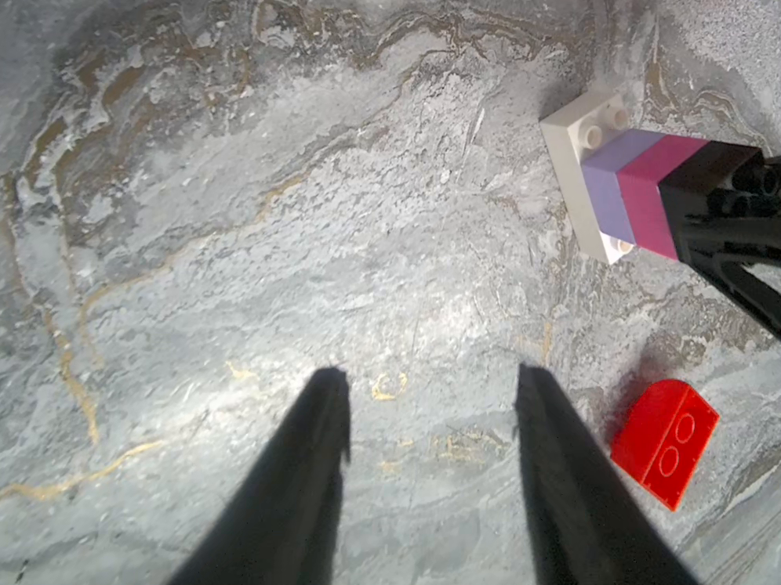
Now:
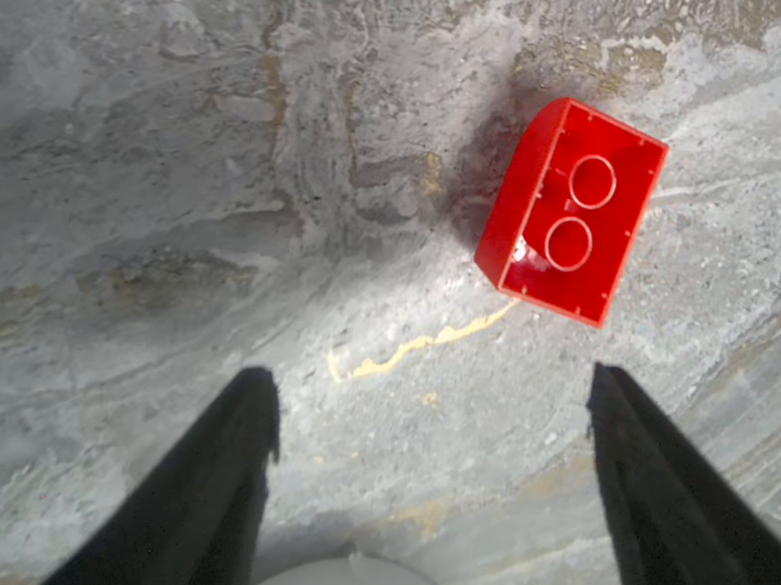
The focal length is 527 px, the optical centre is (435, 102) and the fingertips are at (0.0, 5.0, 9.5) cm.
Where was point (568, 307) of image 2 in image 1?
[662, 497]
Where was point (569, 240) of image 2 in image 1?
[668, 460]
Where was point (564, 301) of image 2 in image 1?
[662, 494]
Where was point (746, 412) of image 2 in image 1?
[696, 566]
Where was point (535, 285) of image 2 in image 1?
[653, 483]
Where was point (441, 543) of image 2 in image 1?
out of view
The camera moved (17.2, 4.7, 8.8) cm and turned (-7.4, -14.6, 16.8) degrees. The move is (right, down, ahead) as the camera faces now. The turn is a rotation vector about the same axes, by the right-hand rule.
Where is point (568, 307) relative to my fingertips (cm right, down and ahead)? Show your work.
Match in image 1: (662, 497)
Lens distortion: small
With the camera's turn undone = (662, 497) rotated by (7.4, 14.6, -16.8) degrees = (929, 353)
Parallax in x = 929 − 568 = 361 px
Pixels from centre = 929 − 435 = 494 px
Depth = (focal length × move right − pixels from centre × move ahead) / parallax = (527 × 17.2 − 494 × 8.8) / 361 = (9064.4 − 4347.2) / 361 = 4717.2 / 361 = 13.1 cm
Right of the camera ≈ 3.3 cm
Down from the camera ≈ 4.7 cm
From the fingertips = (right, down, depth) − fingertips = (3.3, 4.7, 13.1) − (0.0, 5.0, 9.5) = (3.3, -0.3, 3.6) cm
If I closed now, would that point be between the fingertips? no
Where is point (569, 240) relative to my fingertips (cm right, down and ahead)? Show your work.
Match in image 1: (668, 460)
Lens distortion: small
With the camera's turn undone = (668, 460) rotated by (7.4, 14.6, -16.8) degrees = (927, 314)
Parallax in x = 927 − 569 = 358 px
Pixels from centre = 927 − 435 = 492 px
Depth = (focal length × move right − pixels from centre × move ahead) / parallax = (527 × 17.2 − 492 × 8.8) / 358 = (9064.4 − 4329.6) / 358 = 4734.8 / 358 = 13.2 cm
Right of the camera ≈ 3.4 cm
Down from the camera ≈ 3.2 cm
From the fingertips = (right, down, depth) − fingertips = (3.4, 3.2, 13.2) − (0.0, 5.0, 9.5) = (3.4, -1.8, 3.7) cm
If I closed now, would that point be between the fingertips? no
